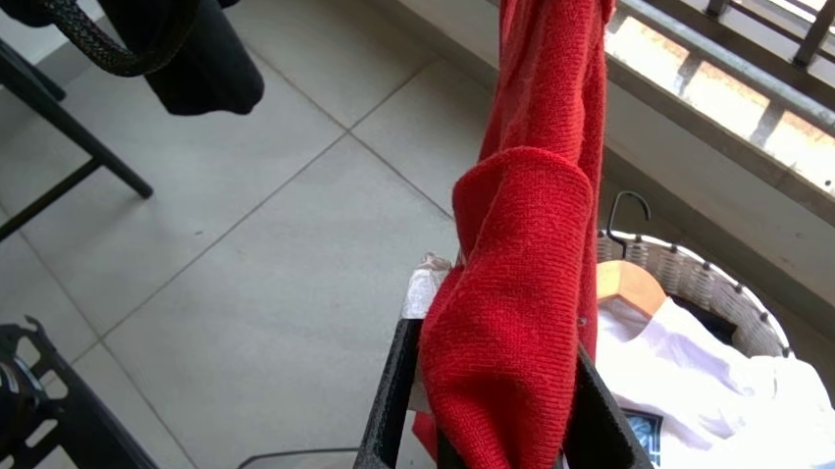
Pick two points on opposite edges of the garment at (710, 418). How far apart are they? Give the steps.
Real span ≈ 15.7 cm
Endpoints: (660, 448), (804, 363)
Span in pixels = √((804 − 660)² + (448 − 363)²) = 167 px
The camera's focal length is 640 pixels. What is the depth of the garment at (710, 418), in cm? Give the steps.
Distance = focal length × real span ÷ span in pixels = 640 × 15.7 ÷ 167 = 60.2 cm
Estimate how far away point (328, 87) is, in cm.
124.9
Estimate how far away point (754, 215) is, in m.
0.847
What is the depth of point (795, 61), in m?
0.757
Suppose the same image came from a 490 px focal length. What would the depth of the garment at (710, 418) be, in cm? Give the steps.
Distance = focal length × real span ÷ span in pixels = 490 × 15.7 ÷ 167 = 46.1 cm
